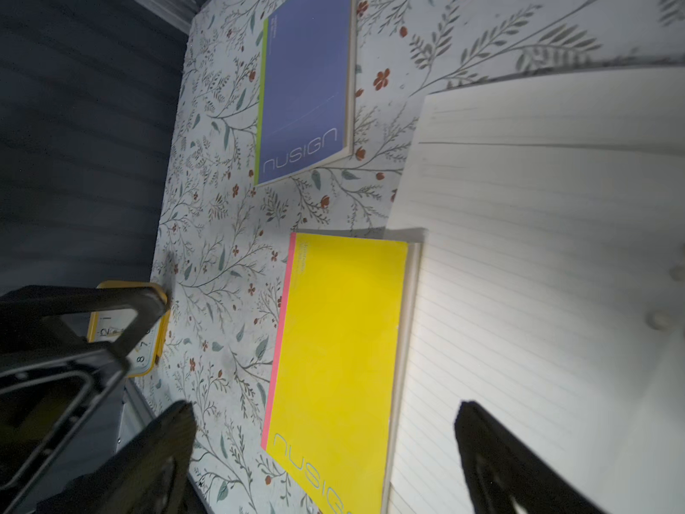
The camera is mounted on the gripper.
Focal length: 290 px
Can you estimate how far the yellow cover at [338, 338] is from pixel [333, 358]? -> ~1.7 cm
Can you measure pixel [63, 82] to pixel [579, 83]? -> ~70.2 cm
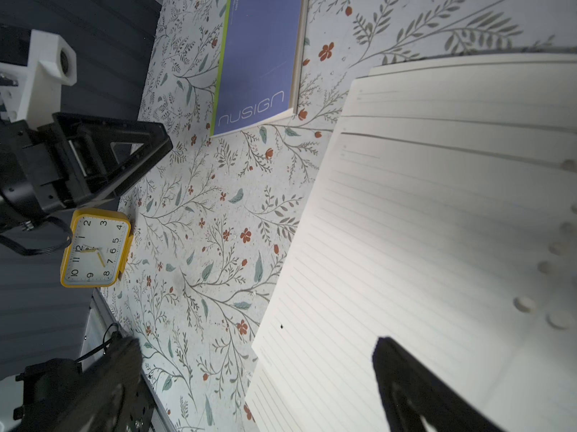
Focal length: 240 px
Can you estimate how far pixel [271, 211] is from the yellow clock at [93, 249]? -> ~41.0 cm
Can you measure pixel [431, 164] to pixel [201, 417]? -> ~35.3 cm
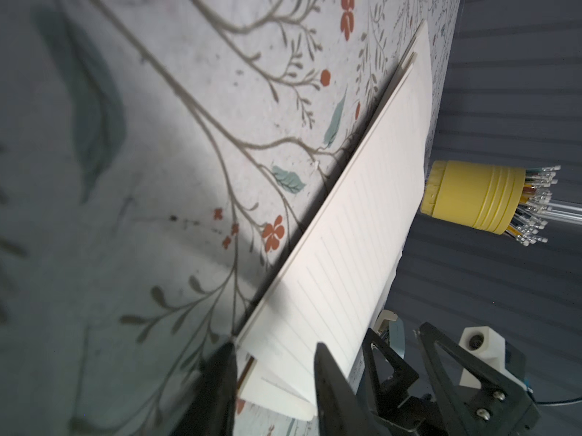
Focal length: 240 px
Can you estimate how far the yellow pencil cup at [473, 197] is from the top page at [361, 212]? -> ~40.5 cm
Can you measure pixel [325, 68] to pixel [365, 280]? -> ~13.1 cm
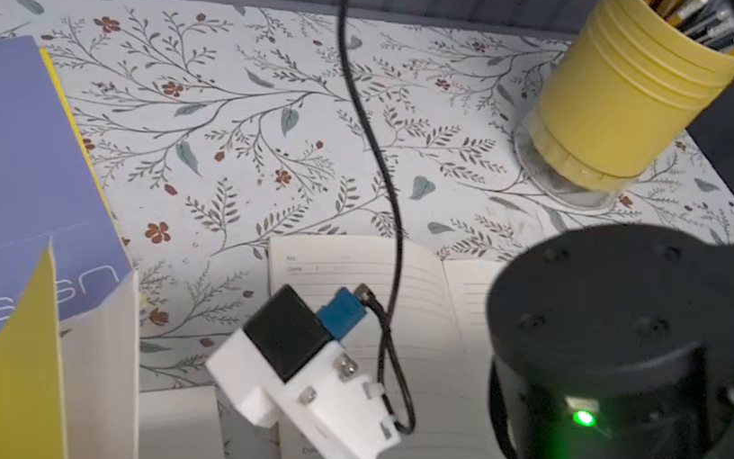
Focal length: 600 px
Can you estimate how far pixel [193, 333] is from pixel [607, 454]? -> ~26.8 cm
Can you measure pixel [315, 76] to pixel [311, 388]? -> ~37.1 cm
